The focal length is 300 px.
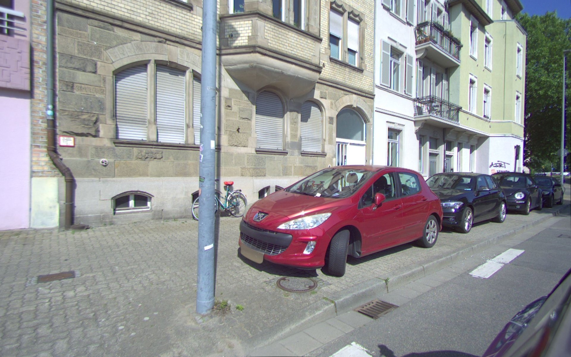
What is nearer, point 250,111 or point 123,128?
point 123,128

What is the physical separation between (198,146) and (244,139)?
1430 millimetres

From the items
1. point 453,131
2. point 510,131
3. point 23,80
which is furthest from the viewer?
point 510,131

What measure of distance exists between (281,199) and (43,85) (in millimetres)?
5250

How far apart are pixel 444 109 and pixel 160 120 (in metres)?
14.4

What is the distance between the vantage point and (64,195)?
19.3 ft

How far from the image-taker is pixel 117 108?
663 cm

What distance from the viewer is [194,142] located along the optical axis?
780cm

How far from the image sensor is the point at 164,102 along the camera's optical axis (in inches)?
287

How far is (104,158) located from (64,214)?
4.28 ft

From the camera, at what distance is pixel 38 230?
221 inches

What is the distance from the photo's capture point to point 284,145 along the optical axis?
9.64 m

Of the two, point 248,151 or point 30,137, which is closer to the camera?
point 30,137

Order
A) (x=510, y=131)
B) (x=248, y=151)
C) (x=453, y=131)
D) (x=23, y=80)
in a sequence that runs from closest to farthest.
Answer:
(x=23, y=80)
(x=248, y=151)
(x=453, y=131)
(x=510, y=131)

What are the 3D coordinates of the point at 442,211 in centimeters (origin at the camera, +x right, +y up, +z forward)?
(379, -82, 694)

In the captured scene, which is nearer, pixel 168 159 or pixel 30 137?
pixel 30 137

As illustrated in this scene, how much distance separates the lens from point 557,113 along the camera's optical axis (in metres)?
38.9

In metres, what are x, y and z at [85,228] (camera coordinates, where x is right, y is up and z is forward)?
(-3.91, -1.03, 5.89)

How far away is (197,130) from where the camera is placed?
7.87 m

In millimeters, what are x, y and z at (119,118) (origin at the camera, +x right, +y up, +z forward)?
(-3664, 1234, 6686)

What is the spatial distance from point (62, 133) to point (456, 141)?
2038 cm

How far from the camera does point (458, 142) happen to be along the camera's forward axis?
62.6 ft

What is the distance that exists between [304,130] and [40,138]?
721cm
